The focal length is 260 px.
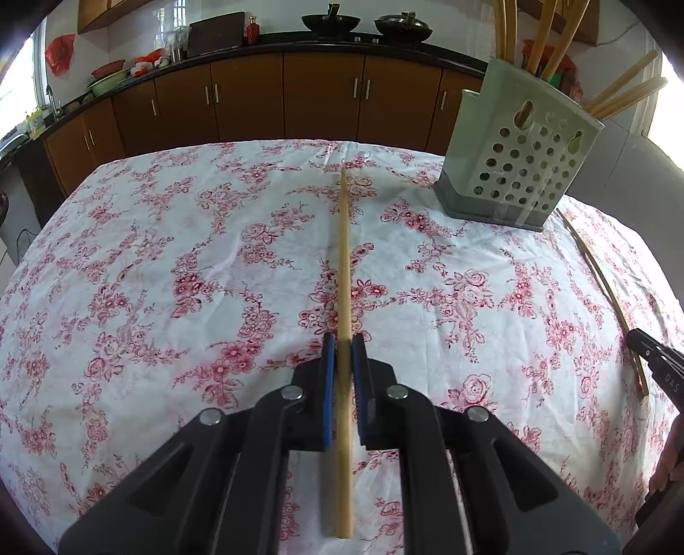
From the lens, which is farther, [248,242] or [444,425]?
[248,242]

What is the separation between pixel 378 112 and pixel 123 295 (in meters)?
1.32

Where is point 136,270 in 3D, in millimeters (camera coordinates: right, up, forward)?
(-149, 6, 149)

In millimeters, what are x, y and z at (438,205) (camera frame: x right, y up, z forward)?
(89, 66, 219)

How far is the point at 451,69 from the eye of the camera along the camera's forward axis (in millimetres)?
872

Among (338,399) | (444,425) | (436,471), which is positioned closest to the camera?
(436,471)

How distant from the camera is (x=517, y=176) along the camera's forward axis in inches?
6.83

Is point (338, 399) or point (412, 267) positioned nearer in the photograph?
point (338, 399)

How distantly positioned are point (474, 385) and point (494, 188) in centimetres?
16.2

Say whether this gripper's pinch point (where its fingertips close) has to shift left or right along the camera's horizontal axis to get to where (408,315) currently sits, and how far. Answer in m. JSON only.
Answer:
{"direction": "right", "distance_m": 0.039}

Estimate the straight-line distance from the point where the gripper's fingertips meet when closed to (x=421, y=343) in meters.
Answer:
0.04

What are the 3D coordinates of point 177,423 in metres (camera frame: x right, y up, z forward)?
(-0.079, -0.070, 0.094)

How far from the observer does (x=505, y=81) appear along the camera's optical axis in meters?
0.11

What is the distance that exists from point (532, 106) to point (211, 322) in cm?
25.6

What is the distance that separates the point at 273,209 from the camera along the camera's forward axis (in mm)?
197

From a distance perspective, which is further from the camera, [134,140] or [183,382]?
[134,140]

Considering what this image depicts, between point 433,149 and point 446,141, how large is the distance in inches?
3.57

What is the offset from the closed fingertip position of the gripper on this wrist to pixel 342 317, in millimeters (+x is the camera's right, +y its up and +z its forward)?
(1, 15, 4)

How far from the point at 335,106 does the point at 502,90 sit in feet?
3.98

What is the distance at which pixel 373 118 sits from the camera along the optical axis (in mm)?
1136

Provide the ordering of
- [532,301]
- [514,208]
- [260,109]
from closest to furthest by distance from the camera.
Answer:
[532,301], [514,208], [260,109]

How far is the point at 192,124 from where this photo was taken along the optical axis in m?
1.10

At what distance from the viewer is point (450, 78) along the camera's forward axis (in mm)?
911

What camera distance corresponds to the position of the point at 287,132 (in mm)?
1201

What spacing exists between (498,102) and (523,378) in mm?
180

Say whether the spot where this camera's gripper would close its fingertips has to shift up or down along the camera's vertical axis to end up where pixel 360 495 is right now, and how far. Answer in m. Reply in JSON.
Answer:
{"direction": "down", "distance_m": 0.058}

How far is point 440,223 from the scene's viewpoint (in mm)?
202
